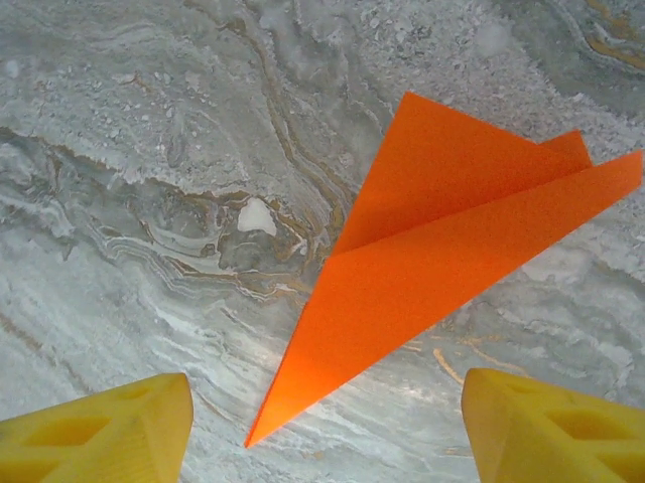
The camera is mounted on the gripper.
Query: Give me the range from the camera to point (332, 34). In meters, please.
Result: Approximately 0.172 meters.
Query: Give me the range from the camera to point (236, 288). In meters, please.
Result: Approximately 0.205 meters.
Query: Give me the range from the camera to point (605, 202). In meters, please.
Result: Approximately 0.130 meters.
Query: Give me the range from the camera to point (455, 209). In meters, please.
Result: Approximately 0.155 meters.
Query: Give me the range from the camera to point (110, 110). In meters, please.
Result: Approximately 0.214 meters.
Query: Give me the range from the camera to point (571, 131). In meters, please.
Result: Approximately 0.149 meters.
